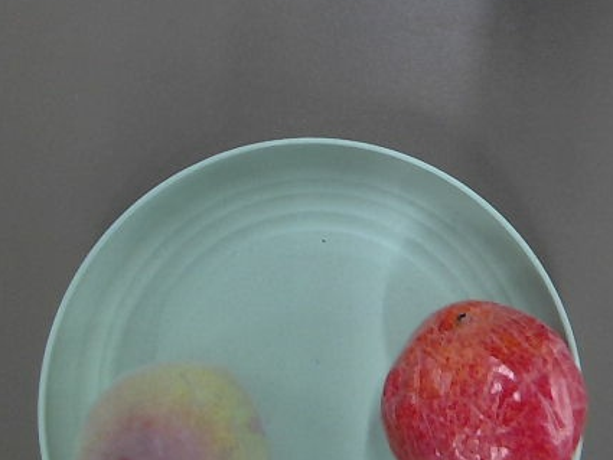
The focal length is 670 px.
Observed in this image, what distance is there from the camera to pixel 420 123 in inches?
12.11

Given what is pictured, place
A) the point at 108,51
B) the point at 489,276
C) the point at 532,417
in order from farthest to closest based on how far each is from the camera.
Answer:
the point at 108,51, the point at 489,276, the point at 532,417

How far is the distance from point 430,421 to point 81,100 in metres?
0.218

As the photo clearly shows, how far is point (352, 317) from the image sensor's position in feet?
1.008

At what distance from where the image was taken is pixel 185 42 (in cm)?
32.0

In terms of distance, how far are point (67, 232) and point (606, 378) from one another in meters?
0.261

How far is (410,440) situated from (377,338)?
69 millimetres

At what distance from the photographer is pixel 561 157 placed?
0.300m

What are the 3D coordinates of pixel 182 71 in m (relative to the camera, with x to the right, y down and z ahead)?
(-0.059, -0.076, 0.320)

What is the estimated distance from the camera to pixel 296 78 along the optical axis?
314mm

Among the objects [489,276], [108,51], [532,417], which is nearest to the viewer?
[532,417]

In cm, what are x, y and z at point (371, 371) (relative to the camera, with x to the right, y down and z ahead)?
(3.0, 6.4, 30.7)

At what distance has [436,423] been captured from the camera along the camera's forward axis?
235 mm

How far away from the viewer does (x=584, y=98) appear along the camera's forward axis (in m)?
0.299

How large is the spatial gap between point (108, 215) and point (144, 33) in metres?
0.089

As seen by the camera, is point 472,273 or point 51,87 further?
point 51,87

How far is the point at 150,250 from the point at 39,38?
0.391 feet

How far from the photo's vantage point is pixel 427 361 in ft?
0.805

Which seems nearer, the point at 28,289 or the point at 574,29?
the point at 574,29

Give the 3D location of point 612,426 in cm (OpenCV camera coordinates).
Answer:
(14.0, 9.0, 30.0)

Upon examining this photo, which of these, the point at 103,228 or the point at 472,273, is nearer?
the point at 472,273

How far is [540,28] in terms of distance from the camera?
0.301 m

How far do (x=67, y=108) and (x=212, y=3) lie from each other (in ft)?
0.282
